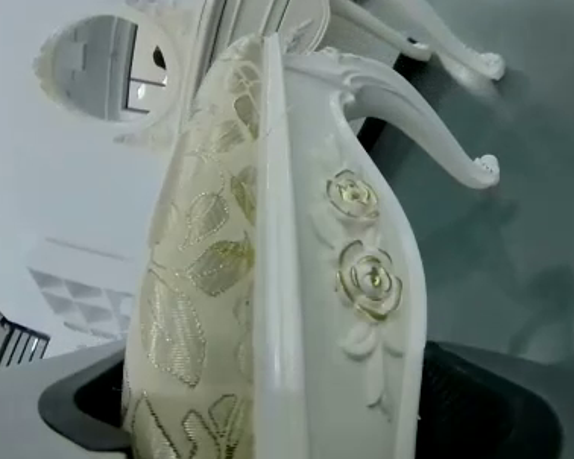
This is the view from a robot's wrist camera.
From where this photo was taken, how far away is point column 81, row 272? 117.4 centimetres.
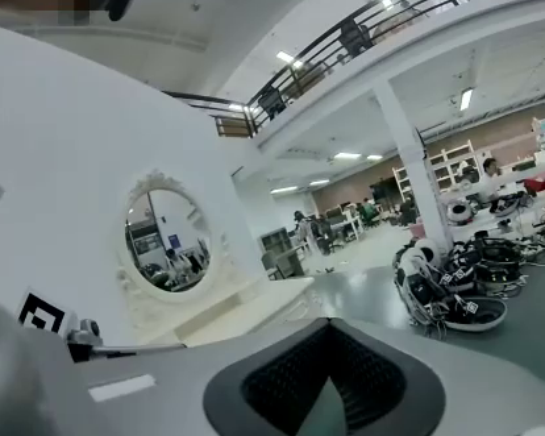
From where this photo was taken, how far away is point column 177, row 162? 117.7 centimetres.
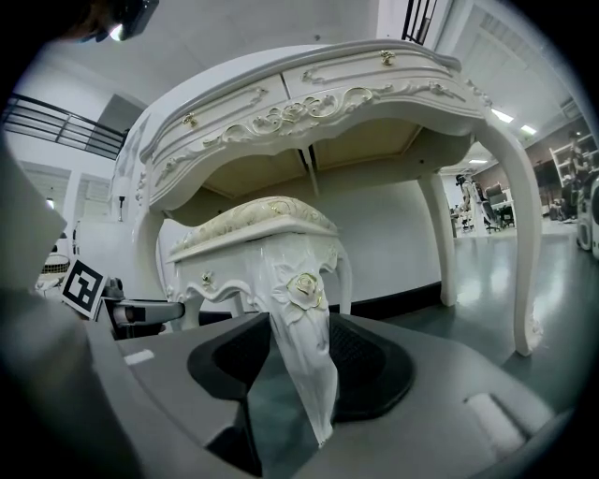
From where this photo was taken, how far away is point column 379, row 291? 51.4 centimetres.
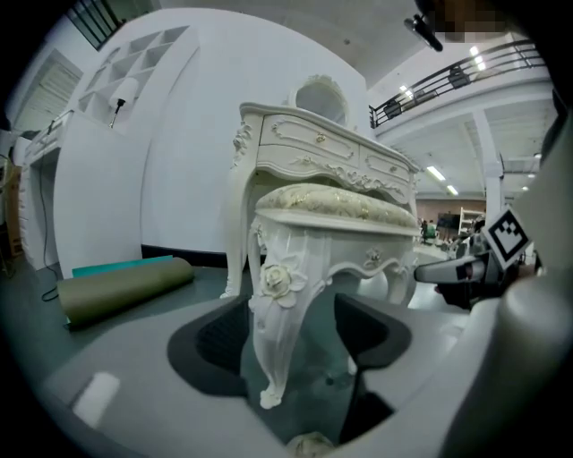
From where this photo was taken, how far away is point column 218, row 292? 53.5 centimetres.
